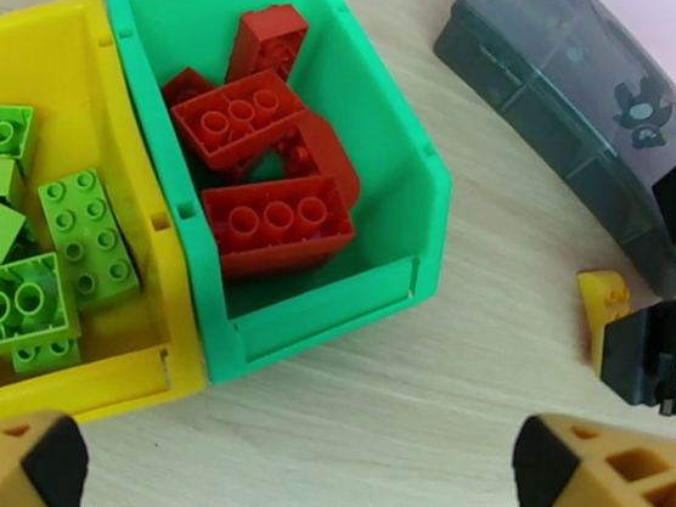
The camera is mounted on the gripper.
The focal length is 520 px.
### Would a gripper nudging the yellow bin at 49,38 straight to the image's closest side edge push it right or left?
Left

### Would pulling the yellow bin at 49,38 to the left bring it closer to the centre of the photo?
No

### Suppose the grey tray at 559,74 gets flicked horizontally so it leaves the picture as soon as possible. Does it go left or right?
Right

### Pushing the grey tray at 559,74 rightward: does that bring it nearer the image centre?
No

